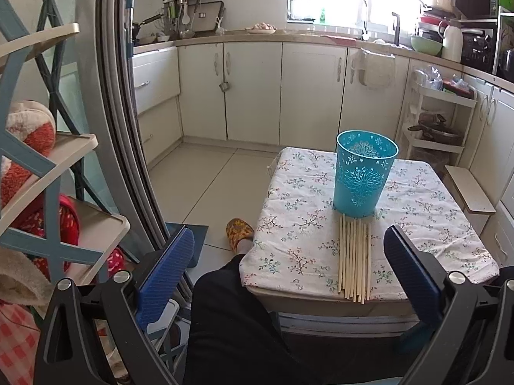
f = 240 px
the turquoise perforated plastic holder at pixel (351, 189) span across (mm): 107
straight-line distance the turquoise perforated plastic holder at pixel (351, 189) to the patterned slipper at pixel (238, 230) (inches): 24.2
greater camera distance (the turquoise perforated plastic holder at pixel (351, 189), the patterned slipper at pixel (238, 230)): patterned slipper
